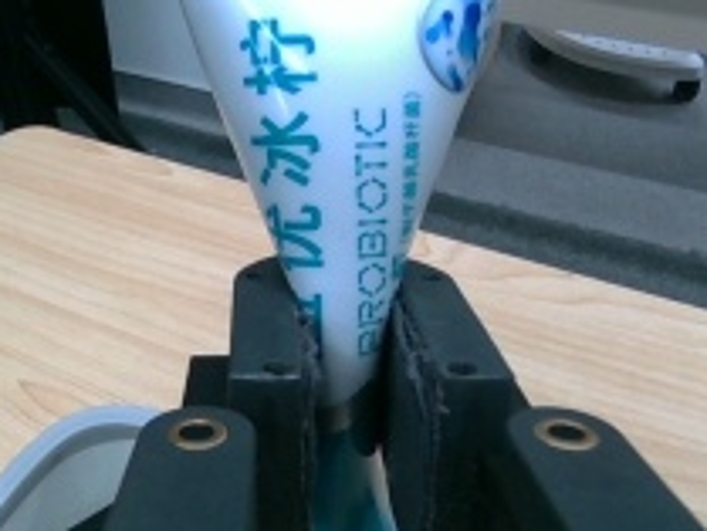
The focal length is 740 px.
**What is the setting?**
It is an indoor space with a light wood-grain tabletop and a grey floor behind it.

**Compute the depth of point 96,45 in camera coordinates.**
133.6 centimetres

**How far is the toothpaste tube near 336,120 from where the picture was taken?**
7.7 centimetres

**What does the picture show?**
A black gripper is holding a white tube with teal lettering above a light wooden surface.

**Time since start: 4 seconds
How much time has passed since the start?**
4 seconds have passed since the start.

**Does the camera see point 482,96 at a greater distance than point 191,465? Return a boolean.**
true

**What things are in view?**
White tube, black gripper, wooden tabletop, grey rounded rim, grey floor

**How far off is the toothpaste tube near 336,120 from point 21,204?**
39.5 centimetres

